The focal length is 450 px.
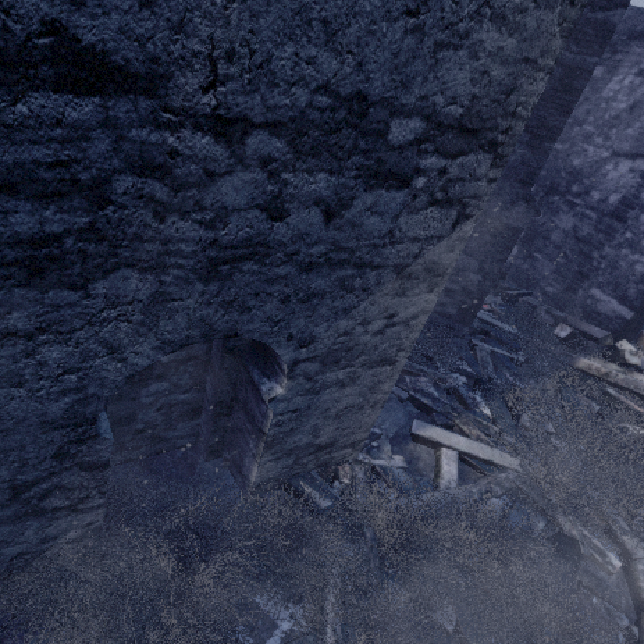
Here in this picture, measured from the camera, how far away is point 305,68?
1.75 m

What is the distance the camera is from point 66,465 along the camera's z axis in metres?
2.34

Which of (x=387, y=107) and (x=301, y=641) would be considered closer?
(x=387, y=107)

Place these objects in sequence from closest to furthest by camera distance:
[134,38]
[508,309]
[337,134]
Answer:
[134,38]
[337,134]
[508,309]

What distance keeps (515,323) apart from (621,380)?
1.66 metres

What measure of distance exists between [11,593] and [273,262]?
2536 millimetres

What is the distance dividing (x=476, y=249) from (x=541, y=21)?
4.23 m

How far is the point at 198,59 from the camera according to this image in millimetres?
1517

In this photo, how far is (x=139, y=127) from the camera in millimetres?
1540

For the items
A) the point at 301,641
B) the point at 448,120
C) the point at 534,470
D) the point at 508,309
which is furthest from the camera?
the point at 508,309

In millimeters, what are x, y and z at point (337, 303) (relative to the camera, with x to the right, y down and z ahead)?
(83, -110, 2761)

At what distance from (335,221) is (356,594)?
2625mm

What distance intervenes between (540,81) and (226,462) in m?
3.60

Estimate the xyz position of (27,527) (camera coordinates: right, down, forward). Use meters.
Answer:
(-1.75, 1.22, 2.47)

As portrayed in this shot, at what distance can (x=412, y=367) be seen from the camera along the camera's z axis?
19.1 ft

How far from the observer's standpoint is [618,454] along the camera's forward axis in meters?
5.43

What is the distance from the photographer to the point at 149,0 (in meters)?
1.34

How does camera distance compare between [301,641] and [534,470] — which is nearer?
[301,641]

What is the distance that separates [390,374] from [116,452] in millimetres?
2391

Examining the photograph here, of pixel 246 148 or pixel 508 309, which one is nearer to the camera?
pixel 246 148

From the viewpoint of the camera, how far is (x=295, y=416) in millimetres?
3313

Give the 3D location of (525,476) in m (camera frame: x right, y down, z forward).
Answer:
(2.10, 1.62, 4.87)

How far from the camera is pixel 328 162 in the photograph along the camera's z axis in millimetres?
2084
